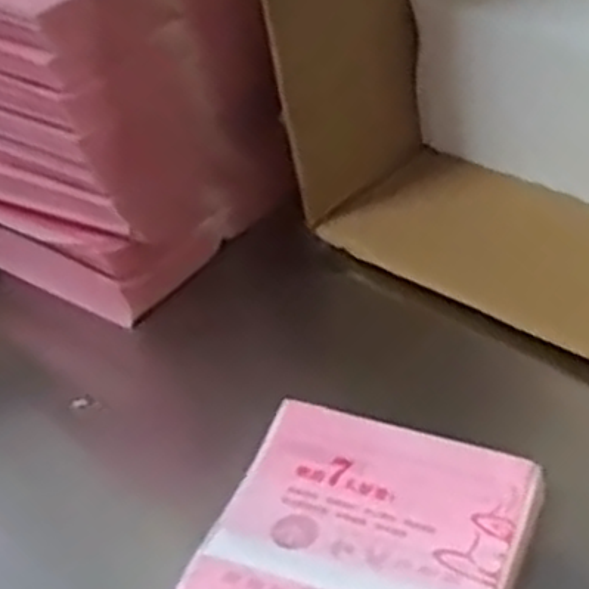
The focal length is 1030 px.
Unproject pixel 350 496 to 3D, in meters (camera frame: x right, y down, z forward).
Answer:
(0.025, 0.090, 0.460)

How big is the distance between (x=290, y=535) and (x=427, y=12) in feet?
1.053

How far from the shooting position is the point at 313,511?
0.456m

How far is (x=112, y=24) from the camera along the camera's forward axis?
0.490 metres

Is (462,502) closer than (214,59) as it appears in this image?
Yes

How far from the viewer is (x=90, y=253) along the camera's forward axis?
0.556 m

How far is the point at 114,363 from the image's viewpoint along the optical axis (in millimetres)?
611

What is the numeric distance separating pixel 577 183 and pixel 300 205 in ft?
0.564

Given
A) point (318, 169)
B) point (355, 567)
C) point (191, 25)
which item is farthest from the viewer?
point (318, 169)

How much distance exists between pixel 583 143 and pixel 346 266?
166 millimetres

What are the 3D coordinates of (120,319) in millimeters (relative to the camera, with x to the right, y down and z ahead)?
(-97, 14, 589)

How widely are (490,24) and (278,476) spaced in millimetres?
303

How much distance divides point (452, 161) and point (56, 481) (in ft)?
1.518

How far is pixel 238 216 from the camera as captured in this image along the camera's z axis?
2.050 ft

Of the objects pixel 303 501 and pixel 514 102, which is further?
pixel 514 102

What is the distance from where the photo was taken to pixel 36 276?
2.039 ft

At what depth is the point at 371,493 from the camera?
460 mm

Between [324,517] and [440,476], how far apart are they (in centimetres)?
5.4

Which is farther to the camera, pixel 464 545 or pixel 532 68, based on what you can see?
pixel 532 68

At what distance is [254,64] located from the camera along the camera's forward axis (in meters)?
0.604

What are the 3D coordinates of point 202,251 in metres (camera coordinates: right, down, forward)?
(-0.053, -0.025, 0.612)

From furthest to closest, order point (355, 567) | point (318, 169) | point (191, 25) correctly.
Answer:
point (318, 169) → point (191, 25) → point (355, 567)

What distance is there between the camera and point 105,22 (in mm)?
485
